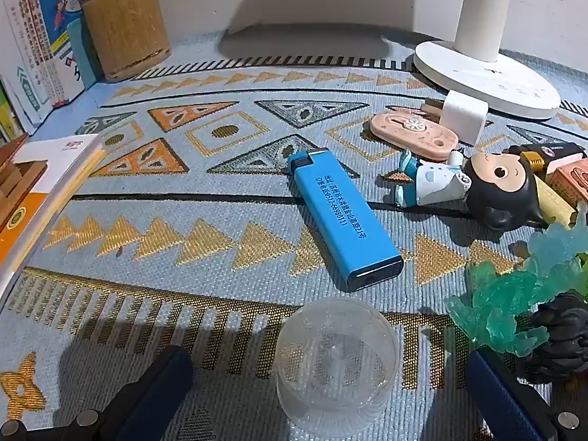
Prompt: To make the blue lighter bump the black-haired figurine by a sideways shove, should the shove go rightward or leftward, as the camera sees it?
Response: rightward

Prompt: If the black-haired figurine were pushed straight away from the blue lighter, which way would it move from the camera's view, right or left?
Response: right

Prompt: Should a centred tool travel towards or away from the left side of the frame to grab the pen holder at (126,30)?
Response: towards

